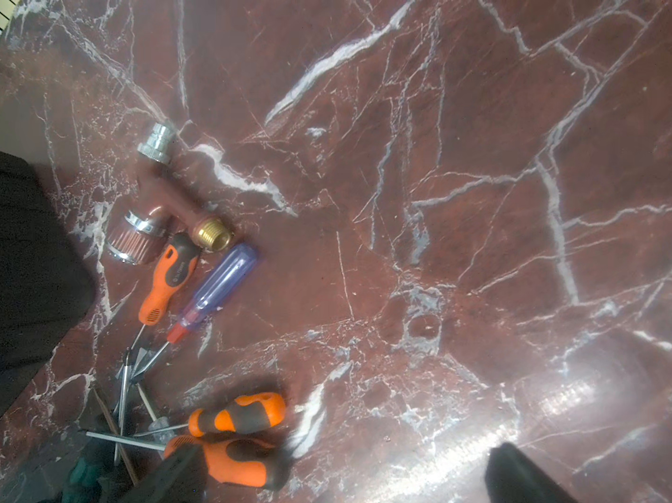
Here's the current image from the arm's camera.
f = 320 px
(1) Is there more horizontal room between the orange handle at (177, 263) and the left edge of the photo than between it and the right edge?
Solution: no
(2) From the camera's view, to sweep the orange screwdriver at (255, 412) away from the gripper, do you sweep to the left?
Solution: yes
